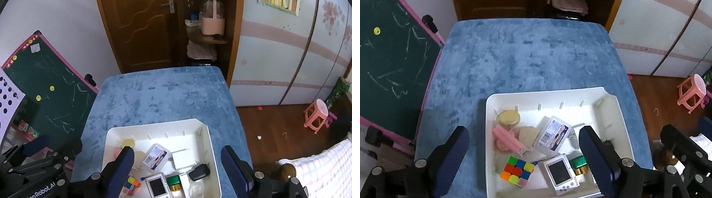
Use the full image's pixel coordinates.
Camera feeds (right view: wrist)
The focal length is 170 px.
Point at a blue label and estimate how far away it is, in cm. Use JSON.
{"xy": [553, 132], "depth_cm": 37.4}
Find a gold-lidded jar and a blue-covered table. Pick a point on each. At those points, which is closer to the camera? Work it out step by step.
Gold-lidded jar: pixel (508, 117), depth ≈ 40.6 cm
Blue-covered table: pixel (522, 59), depth ≈ 54.1 cm
Comparison: 40.6 < 54.1
Answer: gold-lidded jar
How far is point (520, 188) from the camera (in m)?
0.329
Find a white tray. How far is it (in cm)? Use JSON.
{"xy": [618, 111], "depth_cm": 35.2}
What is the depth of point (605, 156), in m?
0.076
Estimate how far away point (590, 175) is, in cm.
34.0
